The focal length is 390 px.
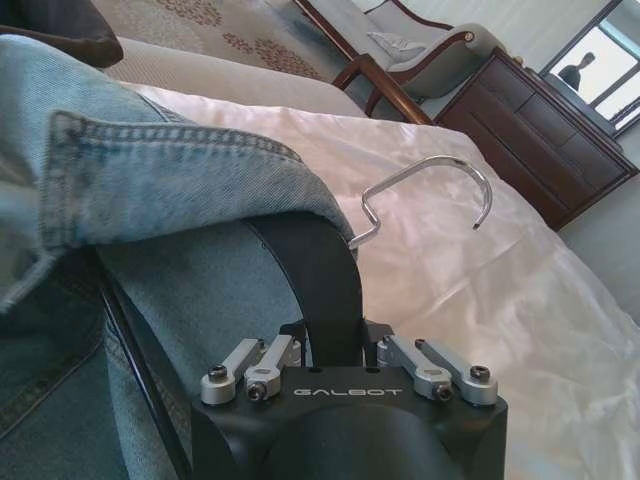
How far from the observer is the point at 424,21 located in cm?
326.0

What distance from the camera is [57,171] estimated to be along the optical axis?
0.189 meters

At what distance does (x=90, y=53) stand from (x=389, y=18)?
3488 millimetres

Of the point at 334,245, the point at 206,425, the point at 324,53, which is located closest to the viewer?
the point at 206,425

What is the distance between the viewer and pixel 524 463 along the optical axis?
47.0cm

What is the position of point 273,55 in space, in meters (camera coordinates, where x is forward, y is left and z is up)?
(2.732, 0.293, 1.310)

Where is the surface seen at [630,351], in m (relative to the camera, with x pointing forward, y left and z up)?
(1.000, -0.813, -0.282)

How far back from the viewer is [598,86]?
2.675 meters

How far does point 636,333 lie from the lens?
45.19 inches

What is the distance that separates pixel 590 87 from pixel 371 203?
2.903m

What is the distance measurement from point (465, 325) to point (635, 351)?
2.564 feet

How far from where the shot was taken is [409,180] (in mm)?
858

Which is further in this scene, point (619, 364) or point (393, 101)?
point (393, 101)

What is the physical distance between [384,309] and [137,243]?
341 millimetres

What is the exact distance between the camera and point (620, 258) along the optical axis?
2806 mm

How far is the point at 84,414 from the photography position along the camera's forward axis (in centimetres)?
24.9

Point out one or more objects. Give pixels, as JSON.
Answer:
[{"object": "black clothes hanger", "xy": [315, 265]}]

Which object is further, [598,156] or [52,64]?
[598,156]
